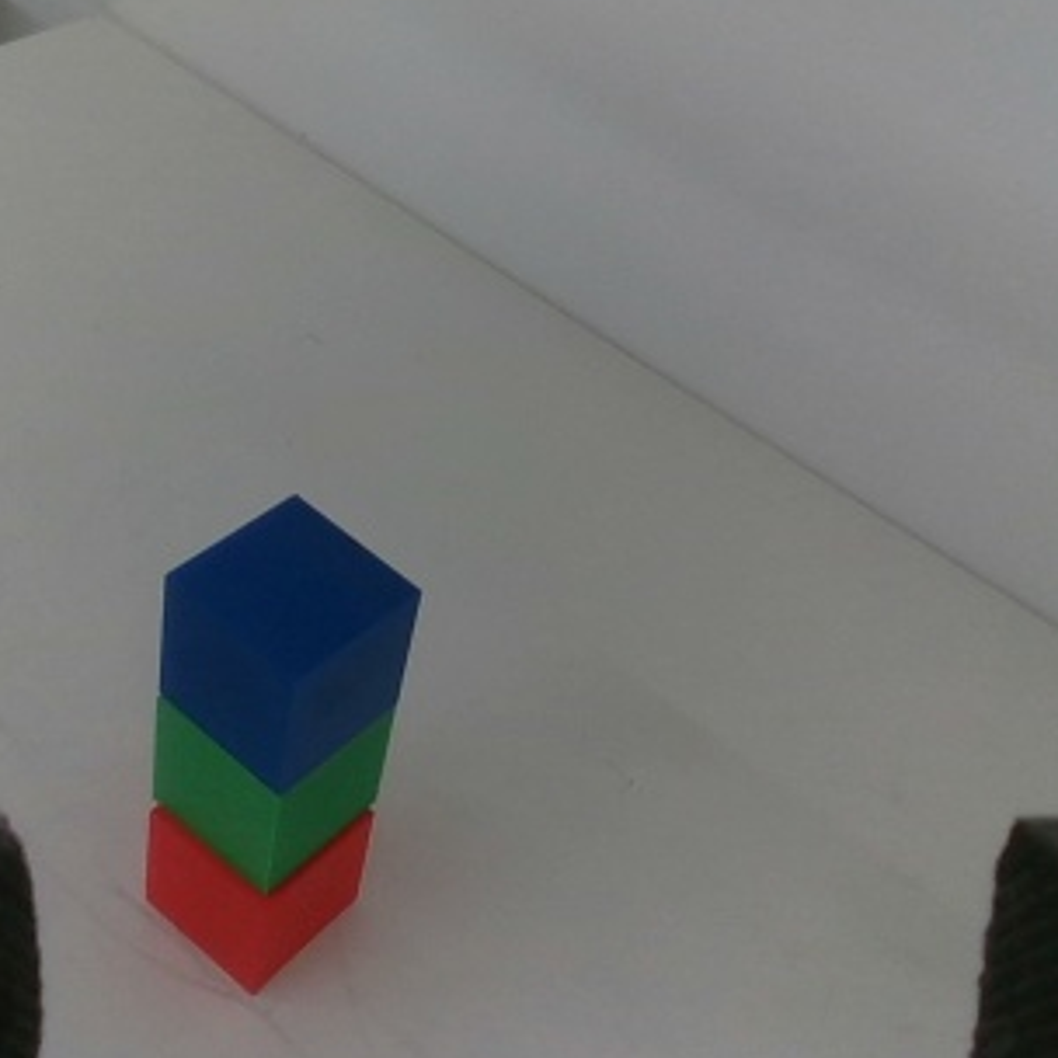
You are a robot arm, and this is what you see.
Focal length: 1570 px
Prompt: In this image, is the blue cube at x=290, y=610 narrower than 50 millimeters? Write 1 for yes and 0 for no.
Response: 0

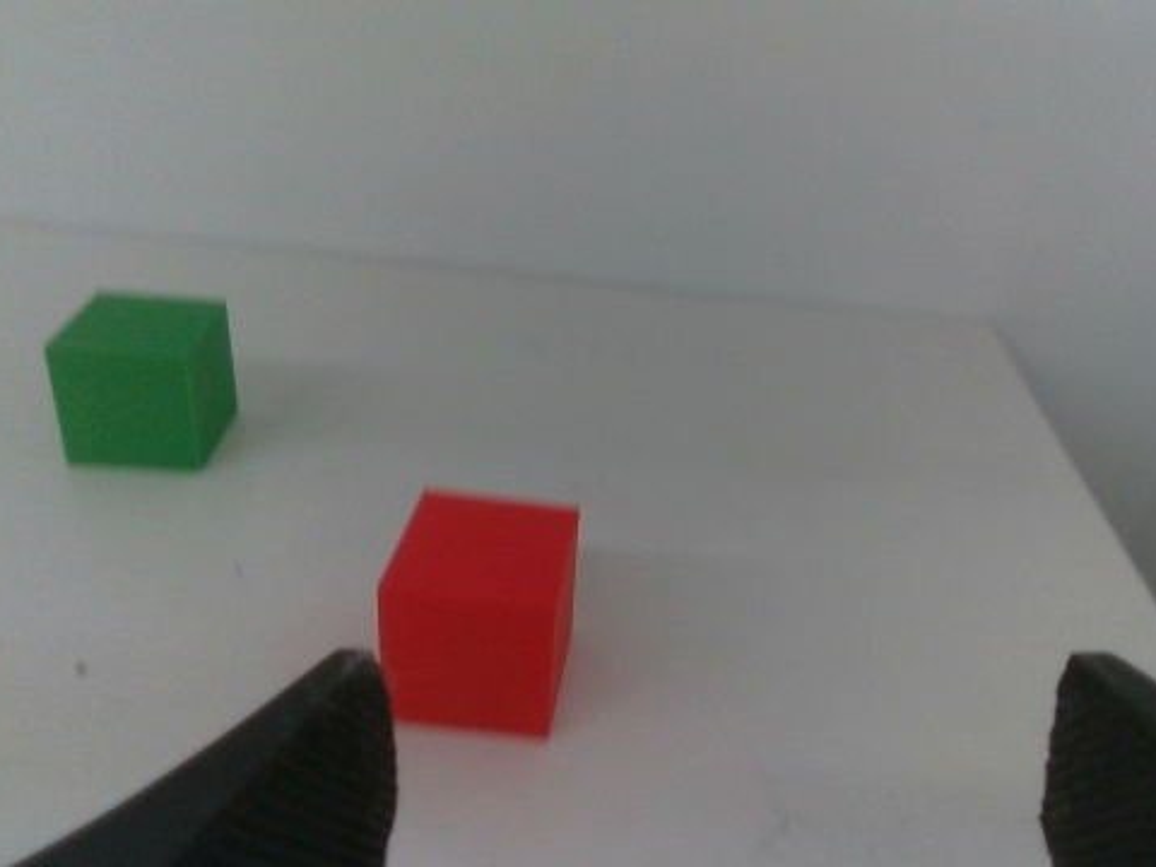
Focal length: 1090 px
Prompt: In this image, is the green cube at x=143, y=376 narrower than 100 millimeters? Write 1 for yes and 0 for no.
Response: 1

